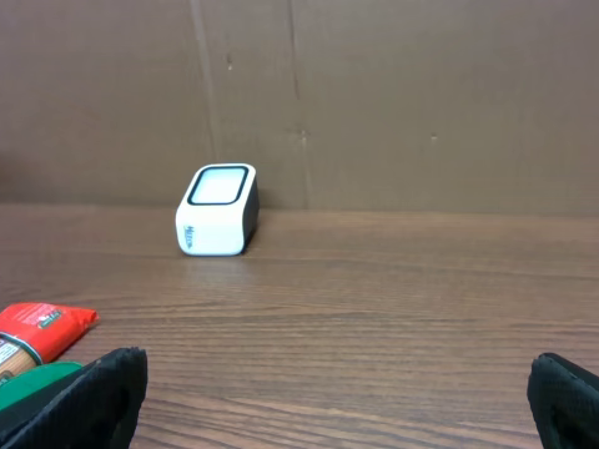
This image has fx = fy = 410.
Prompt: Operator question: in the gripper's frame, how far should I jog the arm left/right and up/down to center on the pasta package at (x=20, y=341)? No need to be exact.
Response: Left by 27 centimeters, down by 16 centimeters

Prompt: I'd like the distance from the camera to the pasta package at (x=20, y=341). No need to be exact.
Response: 34 centimeters

